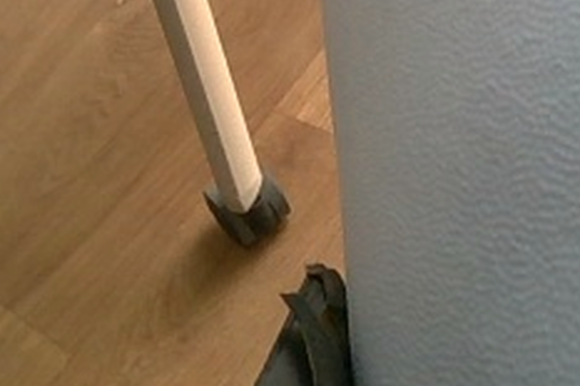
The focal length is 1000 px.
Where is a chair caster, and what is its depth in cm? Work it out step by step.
Position in the image: (262, 222)
Opposite edges: (219, 225), (280, 187)
Span in pixels = √((280 − 219)² + (225 − 187)²) = 72 px
Actual span ≈ 5.1 cm
Depth = focal length × actual span ÷ span in pixels = 1000 × 5.1 ÷ 72 = 70.8 cm
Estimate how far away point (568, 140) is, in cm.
6.5
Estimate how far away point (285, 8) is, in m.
0.863
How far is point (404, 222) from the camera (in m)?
0.078
